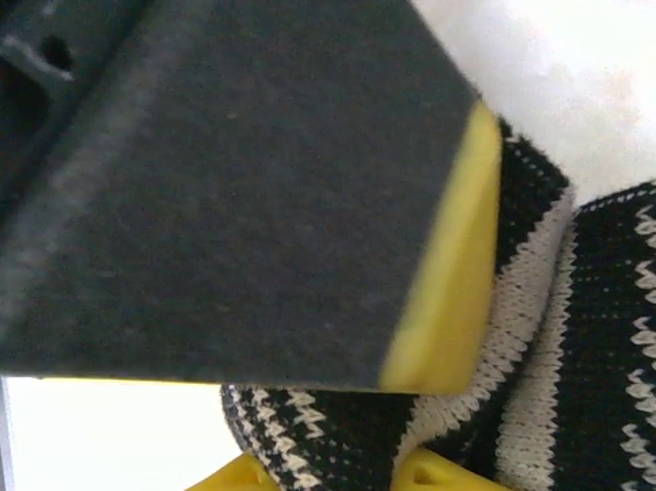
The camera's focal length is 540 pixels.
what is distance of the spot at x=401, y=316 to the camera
6.6 cm

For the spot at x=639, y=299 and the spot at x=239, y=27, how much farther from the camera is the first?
4.0 cm

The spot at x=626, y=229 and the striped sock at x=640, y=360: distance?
2.1 cm

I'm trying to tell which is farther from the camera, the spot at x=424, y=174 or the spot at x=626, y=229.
The spot at x=626, y=229

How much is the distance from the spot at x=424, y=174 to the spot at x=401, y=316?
1.7 cm

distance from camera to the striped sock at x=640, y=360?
8.3 cm

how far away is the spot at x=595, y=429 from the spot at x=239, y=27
7.8 cm

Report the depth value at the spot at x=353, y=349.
6.1 cm

